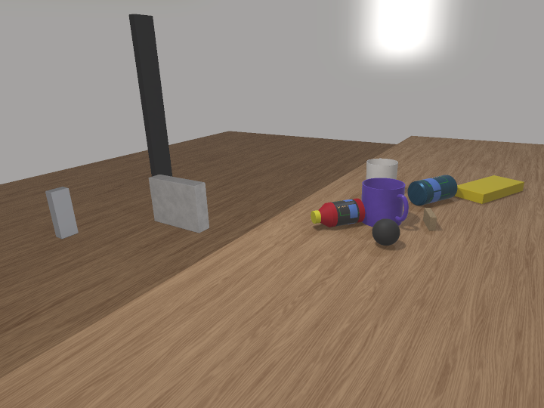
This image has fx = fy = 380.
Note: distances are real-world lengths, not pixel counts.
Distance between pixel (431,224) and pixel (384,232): 15.6 cm
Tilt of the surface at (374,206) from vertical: 1°
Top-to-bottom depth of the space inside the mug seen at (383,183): 8.9 cm
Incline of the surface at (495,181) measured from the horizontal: 0°
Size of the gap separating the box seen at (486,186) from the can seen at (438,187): 2.8 cm
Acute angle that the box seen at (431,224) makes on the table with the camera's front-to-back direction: 9°
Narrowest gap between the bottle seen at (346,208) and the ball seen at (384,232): 7.5 cm
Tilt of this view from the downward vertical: 70°
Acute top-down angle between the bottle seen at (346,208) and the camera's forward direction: 72°
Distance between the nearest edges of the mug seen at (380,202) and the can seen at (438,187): 9.8 cm
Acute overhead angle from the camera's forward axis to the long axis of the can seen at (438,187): 63°
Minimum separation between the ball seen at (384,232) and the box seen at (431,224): 10.4 cm
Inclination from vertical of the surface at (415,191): 0°
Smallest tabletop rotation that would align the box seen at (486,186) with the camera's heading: 60°
